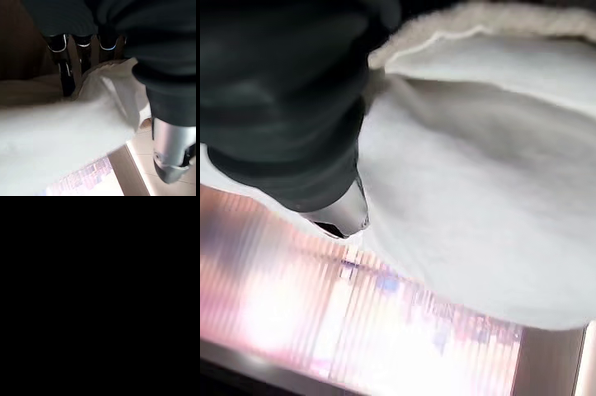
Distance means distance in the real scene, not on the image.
The estimated distance from point 183,52 to point 94,11 is 8 cm.
Point 94,14 appears at a camera distance of 10 cm.
The camera sees point 64,16 at a depth of 11 cm.
Looking through the camera, point 183,52 is about 11 cm away.
From where the picture was taken, point 177,18 is about 11 cm away.
Point 189,41 appears at a camera distance of 11 cm.
Taking depth into account, point 64,16 and point 177,18 are 9 cm apart.
